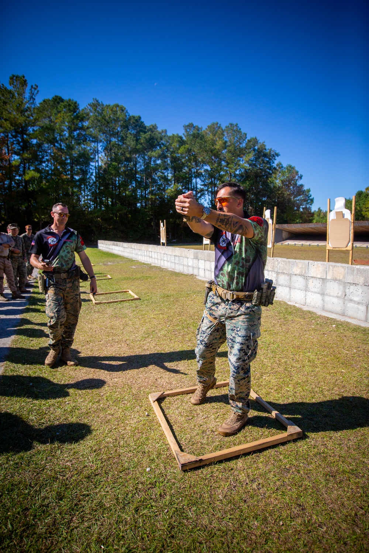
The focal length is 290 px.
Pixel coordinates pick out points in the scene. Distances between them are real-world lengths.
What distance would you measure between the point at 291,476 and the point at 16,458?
7.05 feet

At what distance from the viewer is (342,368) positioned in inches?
155

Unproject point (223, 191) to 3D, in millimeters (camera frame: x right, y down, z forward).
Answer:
(341, -734, 2551)

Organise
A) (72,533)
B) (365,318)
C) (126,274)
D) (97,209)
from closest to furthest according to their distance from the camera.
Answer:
(72,533)
(365,318)
(126,274)
(97,209)

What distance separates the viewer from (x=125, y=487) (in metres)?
2.10

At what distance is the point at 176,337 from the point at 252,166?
51.8 metres

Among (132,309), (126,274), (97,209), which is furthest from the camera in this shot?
(97,209)

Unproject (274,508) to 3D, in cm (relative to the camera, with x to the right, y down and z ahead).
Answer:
(60, 153, 194)

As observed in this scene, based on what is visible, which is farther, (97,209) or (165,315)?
(97,209)

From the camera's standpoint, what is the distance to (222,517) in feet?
6.19

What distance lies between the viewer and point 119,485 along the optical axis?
2.13 meters

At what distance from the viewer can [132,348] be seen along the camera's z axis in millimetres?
4777

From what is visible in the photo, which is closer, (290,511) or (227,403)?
(290,511)

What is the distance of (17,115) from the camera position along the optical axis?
1337 inches

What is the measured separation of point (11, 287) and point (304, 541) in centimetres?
870

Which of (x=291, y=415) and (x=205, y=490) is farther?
(x=291, y=415)

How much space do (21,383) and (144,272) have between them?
10236mm

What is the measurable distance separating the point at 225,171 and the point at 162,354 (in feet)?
165

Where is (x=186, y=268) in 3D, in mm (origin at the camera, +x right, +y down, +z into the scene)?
(106, -334, 12992)

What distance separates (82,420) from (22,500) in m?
0.90

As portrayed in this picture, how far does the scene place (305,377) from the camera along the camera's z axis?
370 centimetres

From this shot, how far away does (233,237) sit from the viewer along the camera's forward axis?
2.61 meters

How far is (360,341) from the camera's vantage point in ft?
15.8
